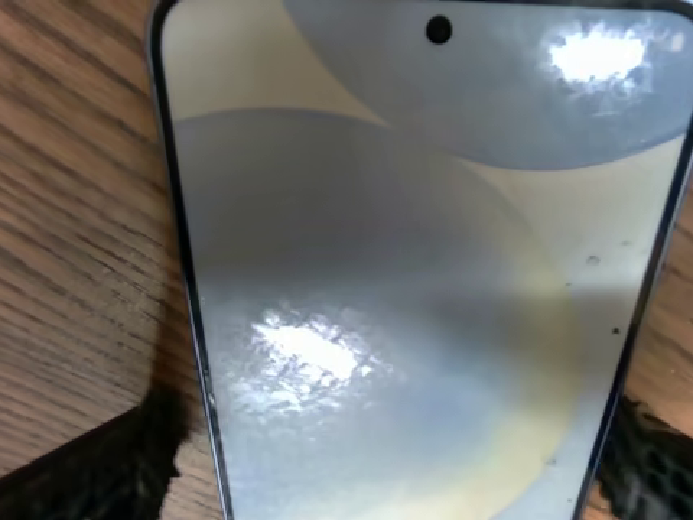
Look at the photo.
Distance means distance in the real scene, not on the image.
How far would I have to move to get from the spot at x=169, y=81 to the spot at x=425, y=400 in a straight line? Round it.
=> about 0.06 m
Depth-wise, which is further back, the spot at x=682, y=148 or the spot at x=139, y=493?
=> the spot at x=139, y=493
What's the depth to the spot at x=169, y=81? Round it.
=> about 0.07 m
What distance separates the spot at x=425, y=400 from the camera? Round it.
=> about 0.08 m
What's the depth of the spot at x=106, y=111 in this frame? Round it.
=> about 0.07 m
